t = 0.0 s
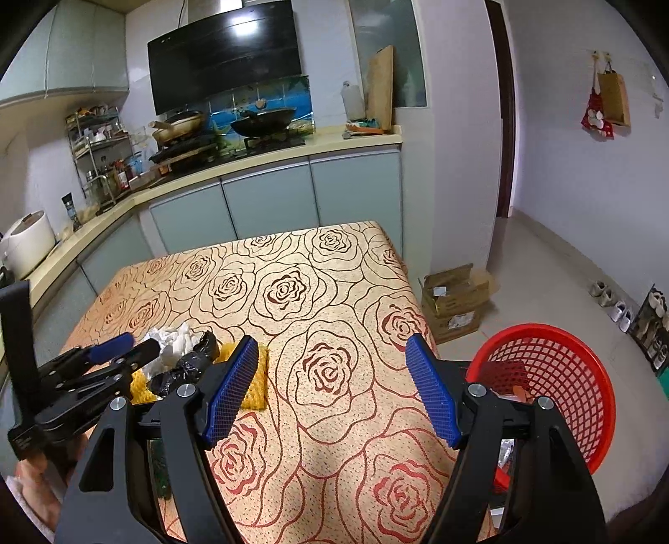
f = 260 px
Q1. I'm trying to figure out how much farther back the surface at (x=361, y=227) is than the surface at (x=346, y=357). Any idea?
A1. Depth difference is 22.9 centimetres.

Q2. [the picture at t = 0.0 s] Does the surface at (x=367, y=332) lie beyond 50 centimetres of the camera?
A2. No.

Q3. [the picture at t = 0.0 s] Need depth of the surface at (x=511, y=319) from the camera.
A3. Depth: 103.5 centimetres.

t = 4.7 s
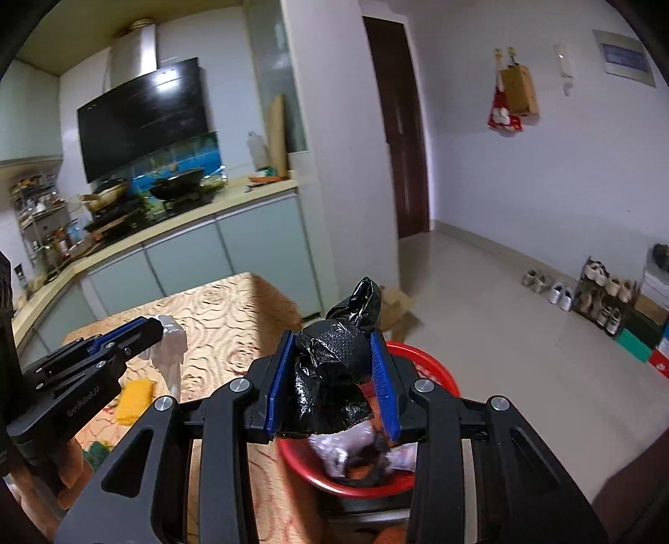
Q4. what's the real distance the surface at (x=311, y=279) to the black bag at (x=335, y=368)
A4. Roughly 123.6 centimetres in a straight line.

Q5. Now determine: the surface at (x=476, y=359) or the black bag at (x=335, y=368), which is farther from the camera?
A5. That's the surface at (x=476, y=359).

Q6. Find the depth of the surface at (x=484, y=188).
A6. I'd say 165.4 centimetres.

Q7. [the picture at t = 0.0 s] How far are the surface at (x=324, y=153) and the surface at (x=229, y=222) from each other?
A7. ~48.7 centimetres

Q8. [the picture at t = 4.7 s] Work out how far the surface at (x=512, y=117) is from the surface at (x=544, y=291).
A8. ~113.5 centimetres

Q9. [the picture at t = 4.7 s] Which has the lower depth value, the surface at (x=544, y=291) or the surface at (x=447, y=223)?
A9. The surface at (x=544, y=291) is the nearer one.

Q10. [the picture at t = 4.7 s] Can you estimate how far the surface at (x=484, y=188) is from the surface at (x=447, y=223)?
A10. My estimate is 56.5 centimetres.

